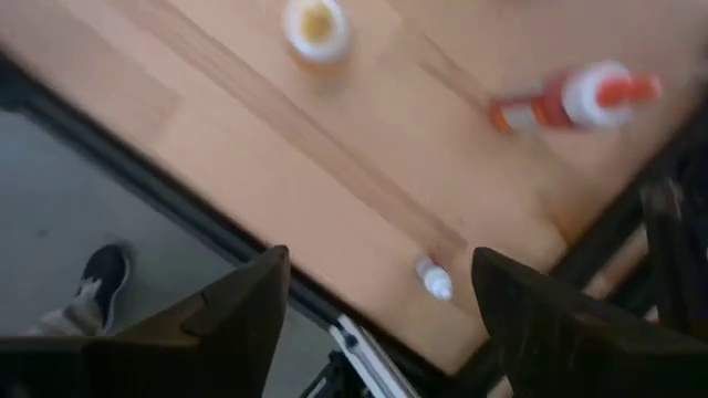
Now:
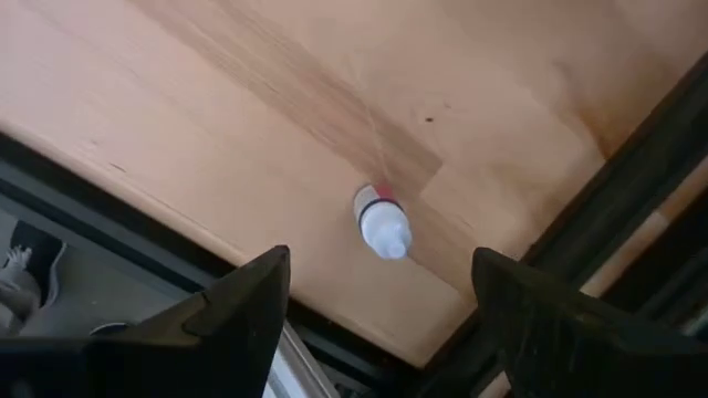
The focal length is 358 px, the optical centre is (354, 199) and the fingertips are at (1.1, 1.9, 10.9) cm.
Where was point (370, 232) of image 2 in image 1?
[430, 284]
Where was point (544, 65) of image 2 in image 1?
[526, 192]
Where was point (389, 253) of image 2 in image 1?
[443, 298]
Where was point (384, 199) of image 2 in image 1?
[436, 264]
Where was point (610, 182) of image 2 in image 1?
[569, 258]
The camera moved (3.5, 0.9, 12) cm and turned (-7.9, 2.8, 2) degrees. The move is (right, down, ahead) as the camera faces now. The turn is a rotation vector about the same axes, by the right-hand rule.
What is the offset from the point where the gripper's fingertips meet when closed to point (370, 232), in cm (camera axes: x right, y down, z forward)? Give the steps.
Same point in image 1: (430, 284)
Lens distortion: small
With the camera's turn undone = (430, 284) rotated by (7.9, -2.8, -2) degrees = (412, 230)
Disparity in x = 412 - 370 = 42 px
Pixels from centre = 412 - 354 = 58 px
Depth = (focal length * move right - pixels from centre * move ahead) / disparity = (358 * 3.5 - 58 * 12) / 42 = (1253 - 696) / 42 = 557 / 42 = 13.3 cm
Right of the camera = (x - centre x) * depth / focal length = (370 - 354) * 13.3 / 358 = 0.6 cm
Down from the camera = (y - centre y) * depth / focal length = (232 - 199) * 13.3 / 358 = 1.2 cm
Offset = (right, down, depth) - fingertips = (0.6, 1.2, 13.3) - (1.1, 1.9, 10.9) = (-0.5, -0.7, 2.4) cm
Between the fingers? no
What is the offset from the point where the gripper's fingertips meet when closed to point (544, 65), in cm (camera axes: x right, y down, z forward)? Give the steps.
Same point in image 1: (526, 192)
Lens distortion: small
With the camera's turn undone = (526, 192) rotated by (7.9, -2.8, -2) degrees = (506, 137)
Disparity in y = 137 - 65 = 72 px
Pixels from centre = 137 - 199 = -62 px
Depth = (focal length * move down - pixels from centre * move ahead) / disparity = (358 * 0.9 - (-62) * 12) / 72 = (322.2 - (-744)) / 72 = 1066.2 / 72 = 14.8 cm
Right of the camera = (x - centre x) * depth / focal length = (544 - 354) * 14.8 / 358 = 7.9 cm
Down from the camera = (y - centre y) * depth / focal length = (65 - 199) * 14.8 / 358 = -5.5 cm
Offset = (right, down, depth) - fingertips = (7.9, -5.5, 14.8) - (1.1, 1.9, 10.9) = (6.8, -7.4, 3.9) cm
Between the fingers? no
